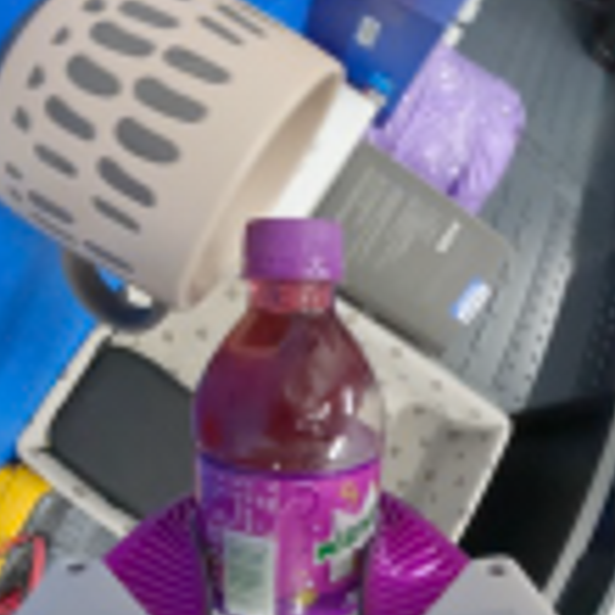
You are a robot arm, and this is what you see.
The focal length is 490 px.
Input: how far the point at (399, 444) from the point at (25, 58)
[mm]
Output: ~440 mm
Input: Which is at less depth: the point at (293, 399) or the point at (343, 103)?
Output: Closer: the point at (293, 399)
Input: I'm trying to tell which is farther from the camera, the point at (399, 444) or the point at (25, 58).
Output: The more distant is the point at (399, 444).
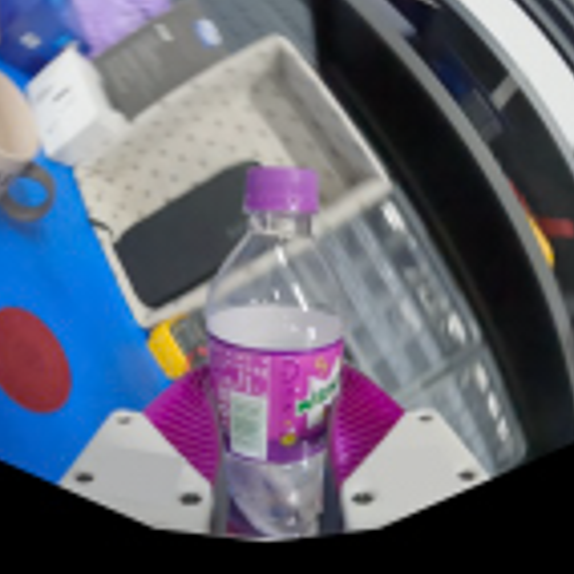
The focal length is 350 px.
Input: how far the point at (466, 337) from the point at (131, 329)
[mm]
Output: ~448 mm
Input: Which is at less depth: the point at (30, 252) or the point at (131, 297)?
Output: Closer: the point at (30, 252)
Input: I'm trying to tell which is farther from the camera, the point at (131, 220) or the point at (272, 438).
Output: The more distant is the point at (131, 220).
